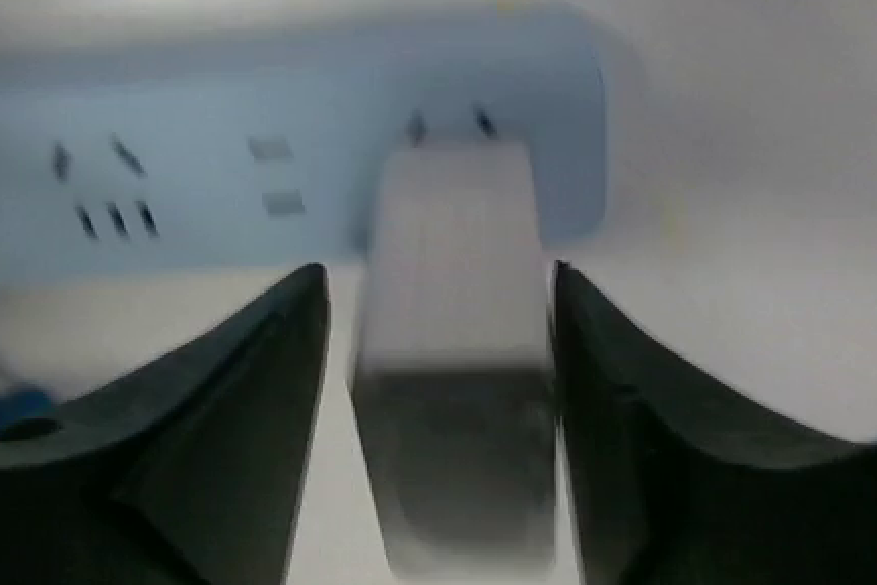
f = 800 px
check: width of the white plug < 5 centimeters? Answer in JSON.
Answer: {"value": true}
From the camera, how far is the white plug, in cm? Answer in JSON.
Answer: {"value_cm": 10.8}
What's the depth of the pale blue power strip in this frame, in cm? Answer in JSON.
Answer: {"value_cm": 15.3}
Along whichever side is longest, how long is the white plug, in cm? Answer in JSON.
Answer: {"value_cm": 7.3}
